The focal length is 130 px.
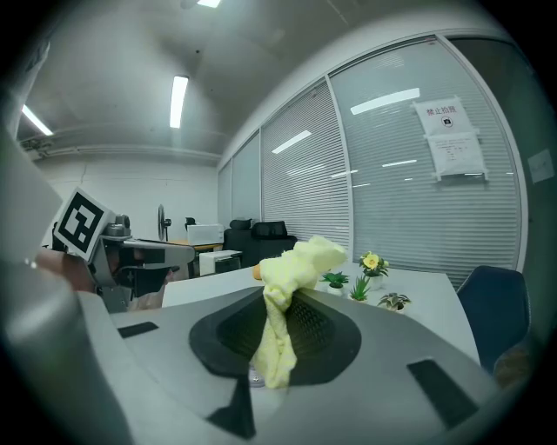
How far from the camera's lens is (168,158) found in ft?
8.855

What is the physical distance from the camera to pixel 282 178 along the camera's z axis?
1.405 metres

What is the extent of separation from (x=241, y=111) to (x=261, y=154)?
1.450 metres

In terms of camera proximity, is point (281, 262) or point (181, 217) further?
point (181, 217)

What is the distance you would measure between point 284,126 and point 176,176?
311.3 cm

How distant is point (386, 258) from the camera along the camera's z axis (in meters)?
0.660

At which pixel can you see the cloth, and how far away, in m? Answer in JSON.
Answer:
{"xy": [285, 304], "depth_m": 0.092}

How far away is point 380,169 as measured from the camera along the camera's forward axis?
669 mm

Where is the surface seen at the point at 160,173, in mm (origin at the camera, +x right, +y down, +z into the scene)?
(-2970, -1217, 2597)

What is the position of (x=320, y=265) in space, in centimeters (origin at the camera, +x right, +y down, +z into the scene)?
(3.9, 4.0, 10.9)

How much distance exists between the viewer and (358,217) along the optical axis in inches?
31.85

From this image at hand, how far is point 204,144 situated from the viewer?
2.929 metres

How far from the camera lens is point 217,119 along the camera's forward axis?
2.262 meters

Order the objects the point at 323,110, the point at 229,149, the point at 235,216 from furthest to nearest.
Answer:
the point at 229,149
the point at 235,216
the point at 323,110

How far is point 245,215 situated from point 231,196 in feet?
2.533

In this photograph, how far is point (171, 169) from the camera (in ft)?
9.065

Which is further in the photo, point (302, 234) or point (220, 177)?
point (220, 177)

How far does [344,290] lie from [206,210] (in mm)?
3689
